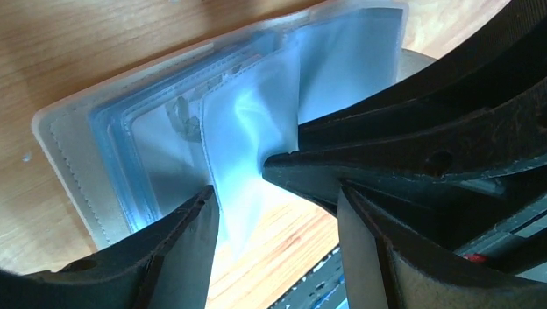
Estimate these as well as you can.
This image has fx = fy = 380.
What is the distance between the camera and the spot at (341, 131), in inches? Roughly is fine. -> 6 in
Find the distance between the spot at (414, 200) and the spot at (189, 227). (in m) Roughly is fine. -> 0.08 m
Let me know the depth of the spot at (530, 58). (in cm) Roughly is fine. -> 11 cm
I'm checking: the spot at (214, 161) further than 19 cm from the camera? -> No
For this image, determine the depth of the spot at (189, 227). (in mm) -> 101 mm
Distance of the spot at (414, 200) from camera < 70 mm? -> No
